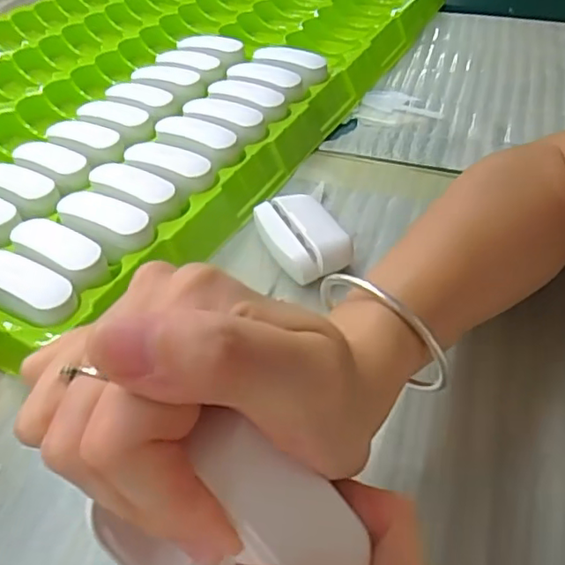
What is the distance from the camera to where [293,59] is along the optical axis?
45.8cm

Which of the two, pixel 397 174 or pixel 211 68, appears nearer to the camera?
pixel 397 174

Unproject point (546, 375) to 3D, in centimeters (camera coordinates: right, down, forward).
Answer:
(12.9, 4.3, 30.0)

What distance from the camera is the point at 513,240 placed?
0.259 m

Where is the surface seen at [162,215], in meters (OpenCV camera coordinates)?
(-0.071, -0.041, 0.342)

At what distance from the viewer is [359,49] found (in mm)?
495

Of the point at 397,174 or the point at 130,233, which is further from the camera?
the point at 397,174

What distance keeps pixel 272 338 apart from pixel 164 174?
0.255m

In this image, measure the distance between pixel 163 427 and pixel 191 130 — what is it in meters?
0.301

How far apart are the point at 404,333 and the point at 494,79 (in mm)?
372

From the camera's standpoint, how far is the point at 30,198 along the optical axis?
35.9 centimetres

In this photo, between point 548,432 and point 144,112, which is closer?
point 548,432

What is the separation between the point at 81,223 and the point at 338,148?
20.3 centimetres

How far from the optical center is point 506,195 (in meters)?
0.267

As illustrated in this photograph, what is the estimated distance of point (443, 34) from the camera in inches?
21.88

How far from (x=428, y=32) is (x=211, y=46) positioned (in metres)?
0.219

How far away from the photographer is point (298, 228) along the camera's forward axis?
13.63 inches

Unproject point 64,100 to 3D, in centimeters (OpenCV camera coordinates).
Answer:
(-19.5, -16.5, 50.5)

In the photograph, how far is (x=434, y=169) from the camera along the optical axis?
1.376 ft

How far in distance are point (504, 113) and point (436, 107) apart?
0.171ft

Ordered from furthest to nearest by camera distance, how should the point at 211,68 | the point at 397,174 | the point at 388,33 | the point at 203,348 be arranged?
1. the point at 388,33
2. the point at 211,68
3. the point at 397,174
4. the point at 203,348

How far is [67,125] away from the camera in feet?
1.361

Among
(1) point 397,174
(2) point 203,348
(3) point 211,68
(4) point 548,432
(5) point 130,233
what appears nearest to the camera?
(2) point 203,348
